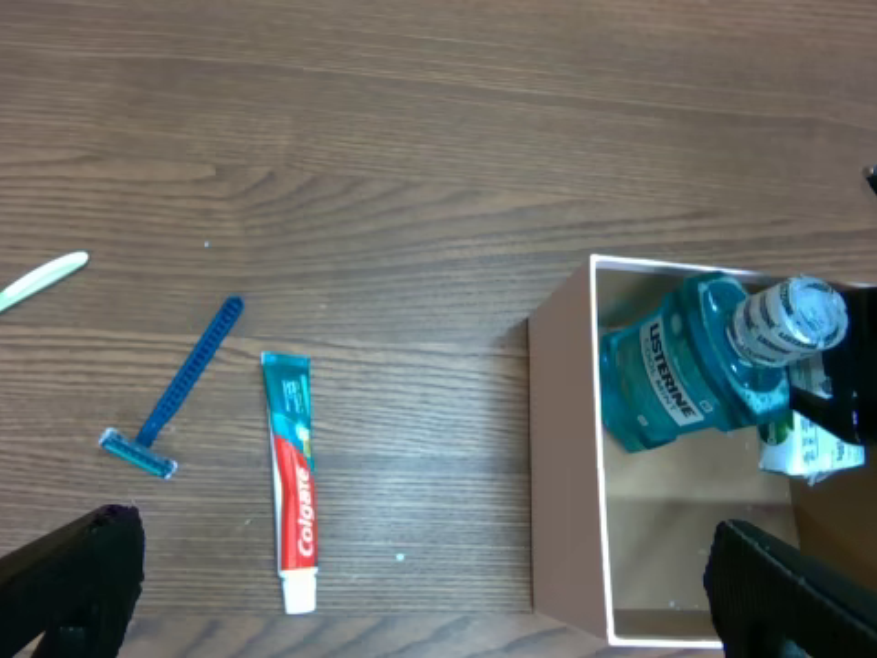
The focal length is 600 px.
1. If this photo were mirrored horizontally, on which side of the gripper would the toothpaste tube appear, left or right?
right
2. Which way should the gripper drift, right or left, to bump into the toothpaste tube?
left
